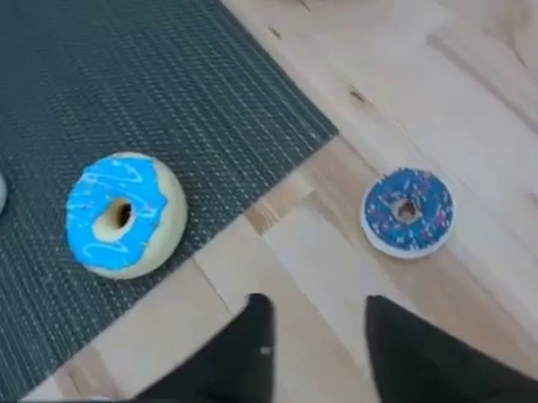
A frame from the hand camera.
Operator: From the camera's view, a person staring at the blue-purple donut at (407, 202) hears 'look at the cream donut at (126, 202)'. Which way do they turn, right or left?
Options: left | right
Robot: left
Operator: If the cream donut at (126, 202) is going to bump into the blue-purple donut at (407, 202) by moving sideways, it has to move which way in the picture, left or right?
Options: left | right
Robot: right
